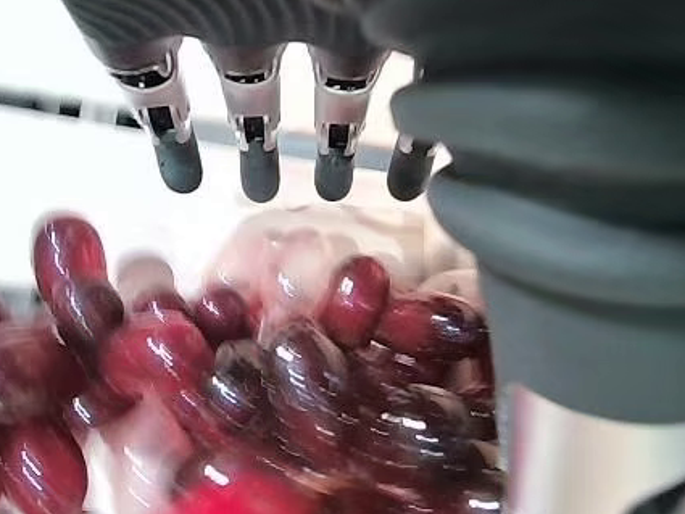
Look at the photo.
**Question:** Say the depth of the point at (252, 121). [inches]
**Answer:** 5.6 in

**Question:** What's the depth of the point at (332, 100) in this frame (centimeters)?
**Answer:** 14.2 cm

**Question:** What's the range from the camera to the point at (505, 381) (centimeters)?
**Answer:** 7.5 cm

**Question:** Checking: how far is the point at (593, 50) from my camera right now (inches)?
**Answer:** 2.0 in

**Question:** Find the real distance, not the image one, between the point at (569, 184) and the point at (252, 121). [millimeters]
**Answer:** 104 mm

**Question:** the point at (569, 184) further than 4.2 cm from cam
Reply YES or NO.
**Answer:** YES

